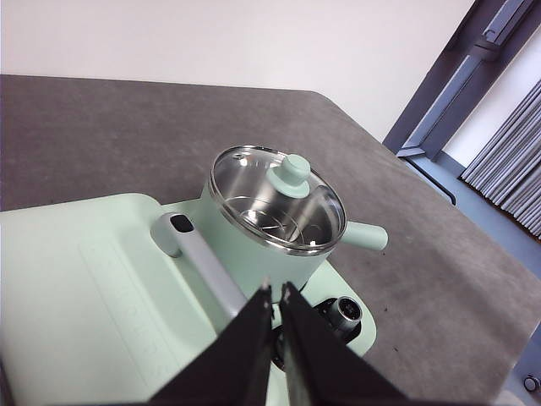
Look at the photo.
Relative to the gripper, is the pot handle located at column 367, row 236 on the left side?
[A] Yes [B] No
Answer: B
Is the lid within 20 cm of the gripper fingertips along a straight line?
[A] No [B] Yes
Answer: A
